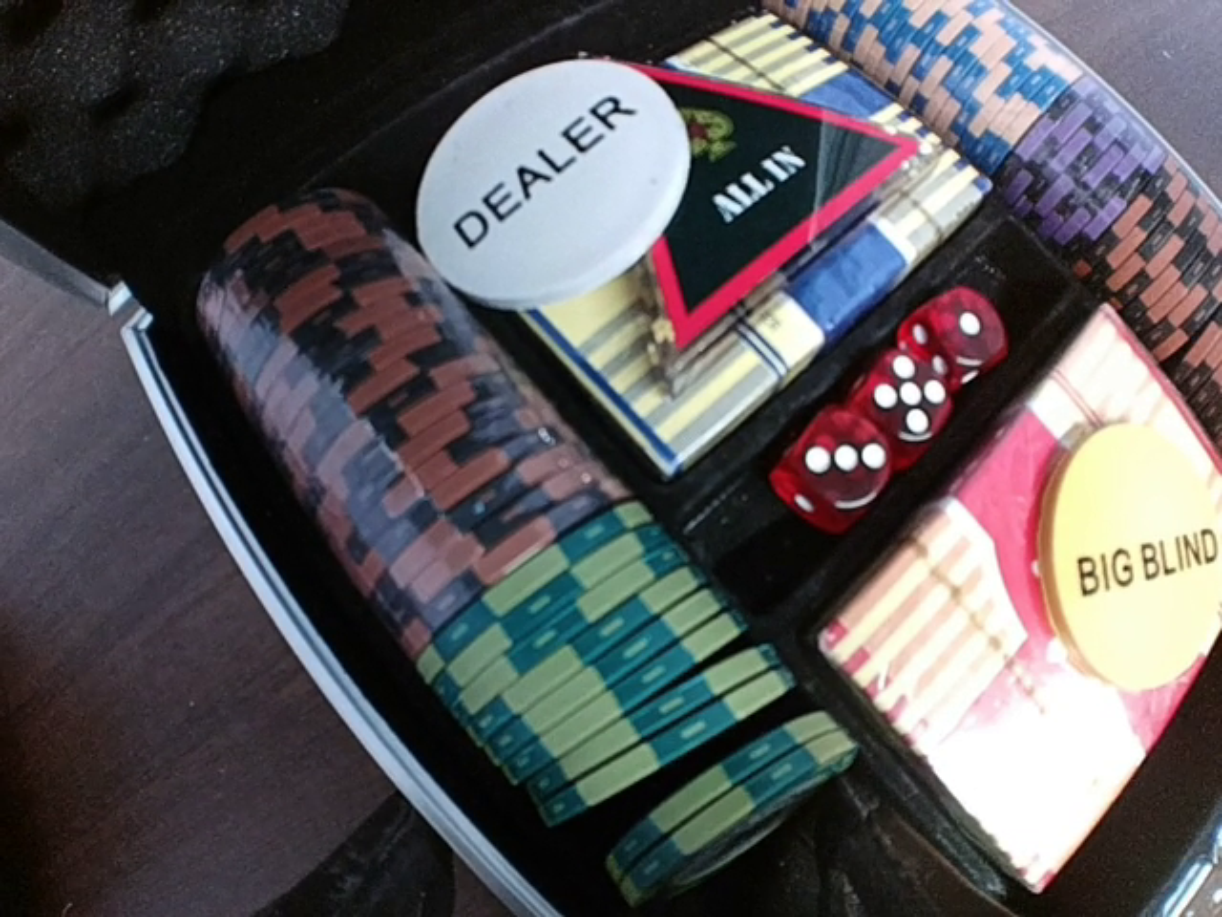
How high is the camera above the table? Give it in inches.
4.6
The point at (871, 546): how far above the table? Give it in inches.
0.7
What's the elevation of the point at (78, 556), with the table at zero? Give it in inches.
0.0
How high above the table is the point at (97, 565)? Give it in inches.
0.0
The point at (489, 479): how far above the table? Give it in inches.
1.7
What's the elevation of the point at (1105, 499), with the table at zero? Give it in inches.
1.2
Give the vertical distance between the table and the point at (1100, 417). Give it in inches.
1.0
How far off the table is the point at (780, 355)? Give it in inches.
1.0
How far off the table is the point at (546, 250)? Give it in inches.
1.4
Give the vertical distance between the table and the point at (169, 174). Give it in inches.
1.8
